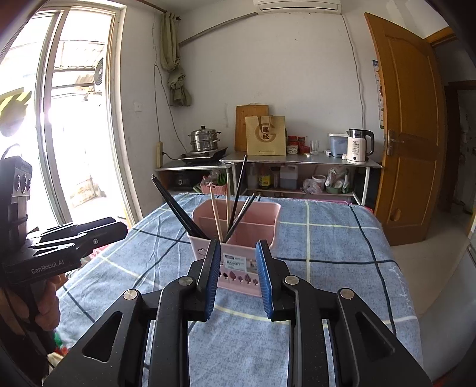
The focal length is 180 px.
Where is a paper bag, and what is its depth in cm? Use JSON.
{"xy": [265, 131], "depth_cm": 133.2}
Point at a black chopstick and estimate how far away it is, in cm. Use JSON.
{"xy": [232, 216], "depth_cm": 30.3}
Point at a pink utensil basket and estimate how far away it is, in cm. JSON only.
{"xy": [238, 273], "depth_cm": 28.9}
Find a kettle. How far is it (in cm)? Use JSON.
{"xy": [359, 149], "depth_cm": 98.4}
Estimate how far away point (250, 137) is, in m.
1.38
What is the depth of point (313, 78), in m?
1.25
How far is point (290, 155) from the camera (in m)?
1.37
